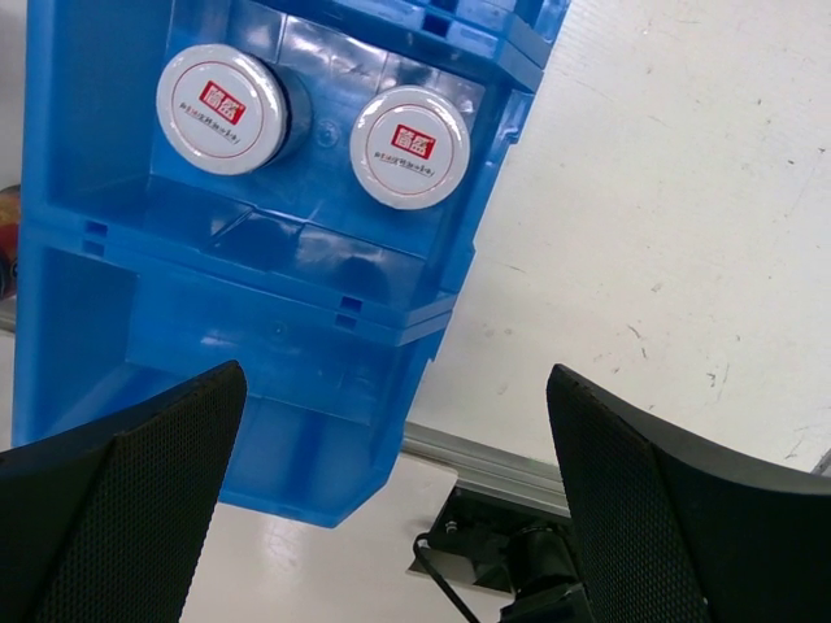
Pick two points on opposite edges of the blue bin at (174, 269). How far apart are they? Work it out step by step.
Actual size ≈ 24.6 cm
Opposite edges: (23, 247), (469, 263)
Size in pixels = √((469 − 23)² + (263 − 247)²) = 446 px
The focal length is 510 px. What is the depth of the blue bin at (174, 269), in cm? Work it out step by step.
Depth = focal length × actual size / size in pixels = 510 × 24.6 / 446 = 28.1 cm
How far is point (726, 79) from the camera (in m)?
0.341
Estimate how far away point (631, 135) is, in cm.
35.3
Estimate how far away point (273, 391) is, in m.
0.420
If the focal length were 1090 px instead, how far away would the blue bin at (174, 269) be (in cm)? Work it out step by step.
Depth = focal length × actual size / size in pixels = 1090 × 24.6 / 446 = 60.1 cm
